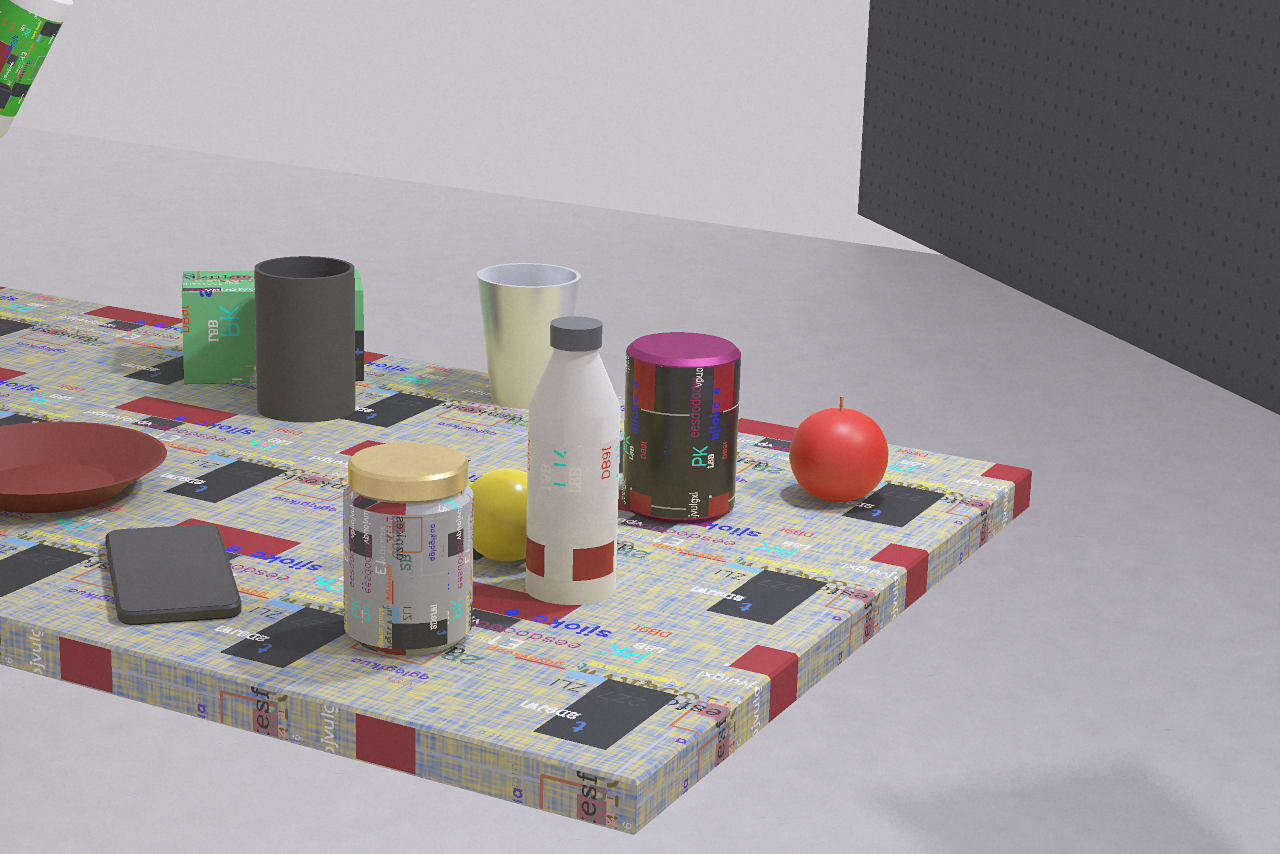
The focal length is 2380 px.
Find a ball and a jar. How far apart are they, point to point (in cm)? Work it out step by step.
Ball: pixel (500, 514), depth ≈ 142.1 cm
Jar: pixel (408, 548), depth ≈ 128.2 cm
Offset in the image plane ≈ 4.4 cm
Depth offset = 142.1 − 128.2 = 13.9 cm
Distance = √(offset in the image plane² + depth offset²) = √(4.4² + 13.9²) = 14.6 cm
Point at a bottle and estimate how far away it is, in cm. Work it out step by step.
Location: (573, 471)
Edge pixels: (570, 604), (576, 316)
Span in pixels = √((576 − 570)² + (604 − 316)²) = 288 px
Actual span ≈ 16.9 cm
Depth = focal length × actual span / span in pixels = 2380 × 16.9 / 288 = 139.7 cm
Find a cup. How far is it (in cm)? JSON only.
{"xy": [522, 324], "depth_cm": 173.7}
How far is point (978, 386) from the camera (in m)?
4.939
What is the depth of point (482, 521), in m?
1.424
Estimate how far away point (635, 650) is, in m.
1.323
